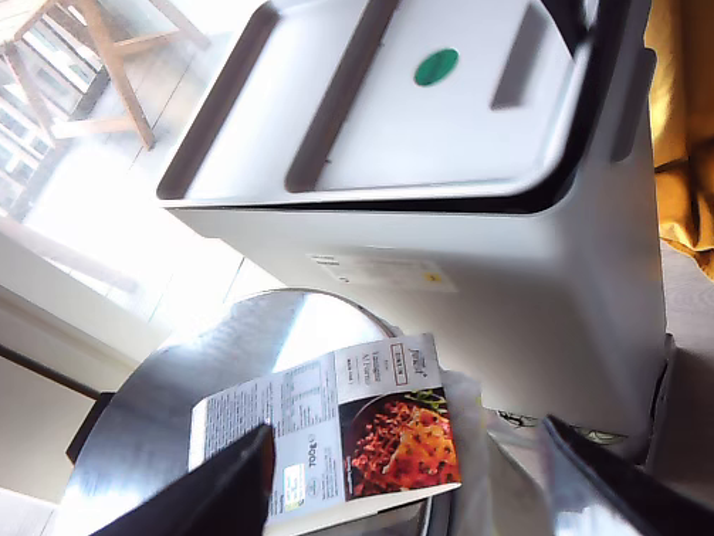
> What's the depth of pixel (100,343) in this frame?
25.4 inches
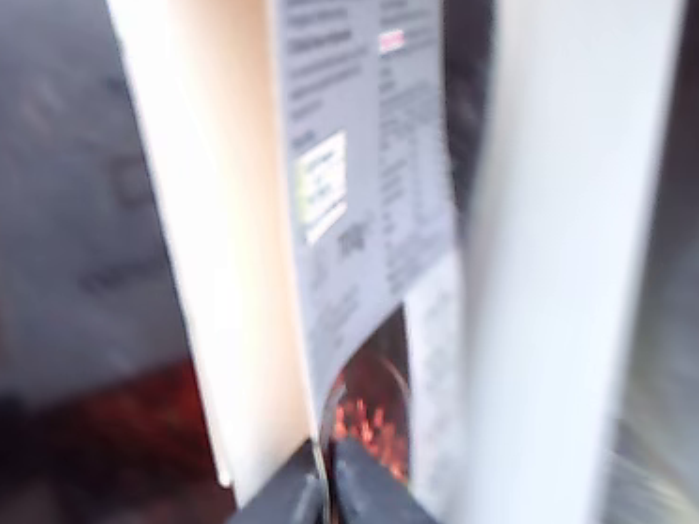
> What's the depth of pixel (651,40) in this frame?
9.9 inches
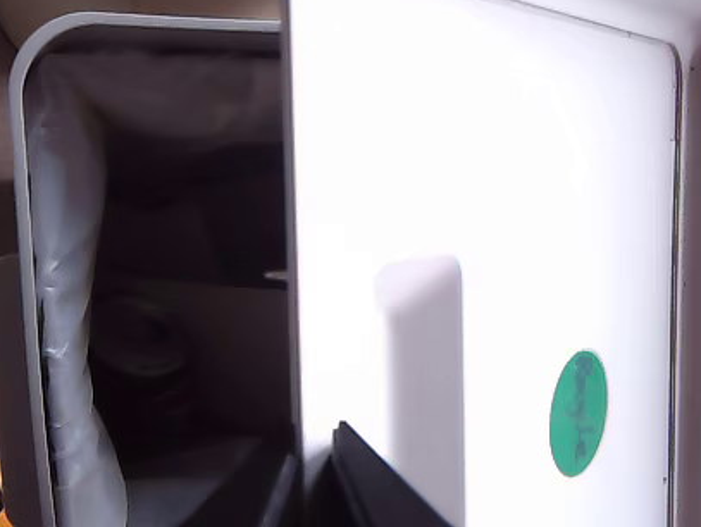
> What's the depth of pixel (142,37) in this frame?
9.7 inches
